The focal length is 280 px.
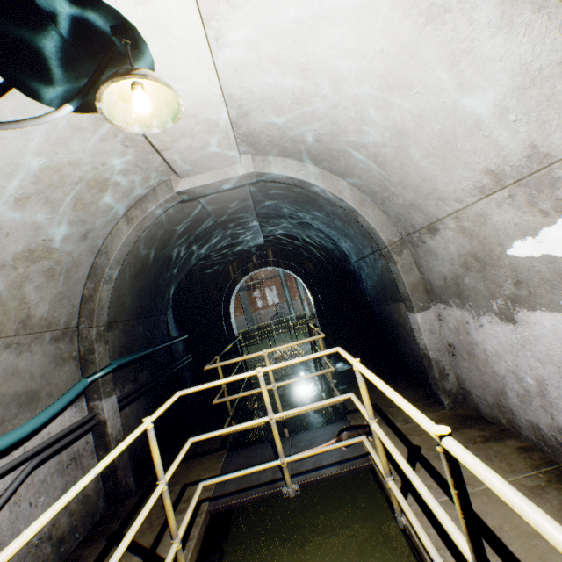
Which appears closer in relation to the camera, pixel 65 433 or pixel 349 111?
pixel 349 111

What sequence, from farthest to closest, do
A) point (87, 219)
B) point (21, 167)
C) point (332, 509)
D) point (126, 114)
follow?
point (332, 509)
point (87, 219)
point (21, 167)
point (126, 114)

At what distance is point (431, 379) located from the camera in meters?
3.73

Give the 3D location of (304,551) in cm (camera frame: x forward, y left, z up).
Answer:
(326, -27, -314)

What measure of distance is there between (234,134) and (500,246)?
2.86 meters

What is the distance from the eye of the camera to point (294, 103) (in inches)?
105

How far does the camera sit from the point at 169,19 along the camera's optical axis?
174 centimetres

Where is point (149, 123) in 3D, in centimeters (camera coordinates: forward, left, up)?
(190, 89, 107)

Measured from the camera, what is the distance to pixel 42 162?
93.7 inches

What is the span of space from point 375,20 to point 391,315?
168 inches

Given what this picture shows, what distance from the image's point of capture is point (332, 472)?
2.99 m

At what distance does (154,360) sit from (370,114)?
536cm

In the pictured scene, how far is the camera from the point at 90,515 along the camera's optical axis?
318 centimetres

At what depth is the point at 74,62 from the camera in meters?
1.93

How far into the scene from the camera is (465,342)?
3121 millimetres

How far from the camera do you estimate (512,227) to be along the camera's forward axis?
2.08 meters

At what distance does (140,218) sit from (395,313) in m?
4.22

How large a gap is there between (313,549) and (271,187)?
4.96 m

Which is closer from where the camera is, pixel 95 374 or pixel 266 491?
pixel 266 491

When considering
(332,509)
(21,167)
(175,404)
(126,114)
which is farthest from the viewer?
(175,404)

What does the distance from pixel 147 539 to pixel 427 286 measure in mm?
4068

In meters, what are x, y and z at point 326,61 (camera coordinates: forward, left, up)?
(2.12, -0.34, 1.66)

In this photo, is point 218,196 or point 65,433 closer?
point 65,433
